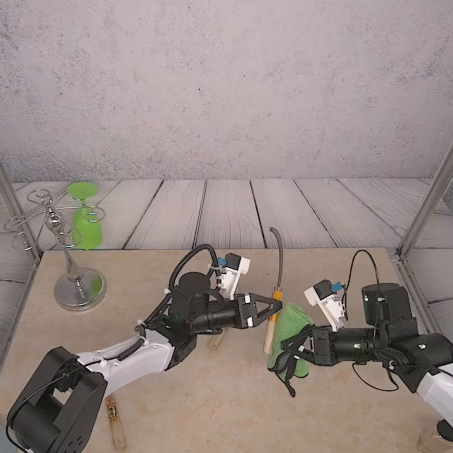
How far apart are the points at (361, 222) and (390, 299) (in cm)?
67.9
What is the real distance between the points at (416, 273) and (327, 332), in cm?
76.5
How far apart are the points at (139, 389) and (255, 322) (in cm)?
37.1
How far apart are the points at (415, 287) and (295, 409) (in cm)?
60.3
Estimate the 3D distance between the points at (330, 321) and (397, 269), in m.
0.674
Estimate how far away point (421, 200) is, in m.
1.127
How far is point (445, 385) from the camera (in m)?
0.503
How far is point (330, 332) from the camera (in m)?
0.654
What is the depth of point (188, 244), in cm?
125.7
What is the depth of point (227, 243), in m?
1.252
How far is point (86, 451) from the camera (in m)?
0.848
